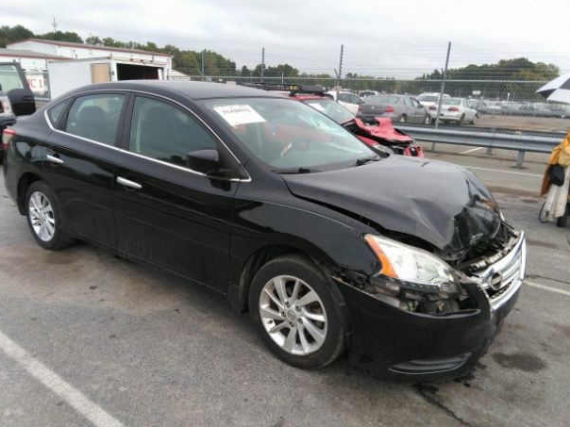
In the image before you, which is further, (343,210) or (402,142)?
(402,142)

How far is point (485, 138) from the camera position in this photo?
11477 mm

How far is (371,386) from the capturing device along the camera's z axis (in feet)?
8.72

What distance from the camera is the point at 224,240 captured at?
2.93m

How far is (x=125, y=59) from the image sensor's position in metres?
14.0

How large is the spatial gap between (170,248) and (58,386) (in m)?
1.12

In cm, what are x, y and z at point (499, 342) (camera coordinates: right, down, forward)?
(148, 89, 314)

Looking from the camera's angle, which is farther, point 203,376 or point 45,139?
point 45,139

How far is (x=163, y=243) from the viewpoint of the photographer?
3304 millimetres

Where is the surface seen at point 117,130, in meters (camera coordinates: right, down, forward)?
(-1.32, -0.66, 3.59)

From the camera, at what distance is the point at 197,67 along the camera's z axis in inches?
807

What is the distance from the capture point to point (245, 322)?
3.31 meters

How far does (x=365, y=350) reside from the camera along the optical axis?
8.07ft

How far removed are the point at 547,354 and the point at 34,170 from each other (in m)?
4.49

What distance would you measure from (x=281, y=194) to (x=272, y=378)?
1098 millimetres

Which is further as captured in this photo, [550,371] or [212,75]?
[212,75]

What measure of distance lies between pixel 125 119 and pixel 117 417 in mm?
2201

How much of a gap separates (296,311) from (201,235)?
0.85m

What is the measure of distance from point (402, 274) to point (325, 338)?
602mm

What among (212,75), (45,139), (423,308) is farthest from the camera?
(212,75)

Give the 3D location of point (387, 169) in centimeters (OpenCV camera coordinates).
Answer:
(73, -32, 325)

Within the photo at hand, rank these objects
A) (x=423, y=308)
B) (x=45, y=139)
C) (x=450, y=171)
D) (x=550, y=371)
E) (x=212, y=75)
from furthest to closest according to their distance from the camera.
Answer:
(x=212, y=75)
(x=45, y=139)
(x=450, y=171)
(x=550, y=371)
(x=423, y=308)

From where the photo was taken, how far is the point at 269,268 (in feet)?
8.98
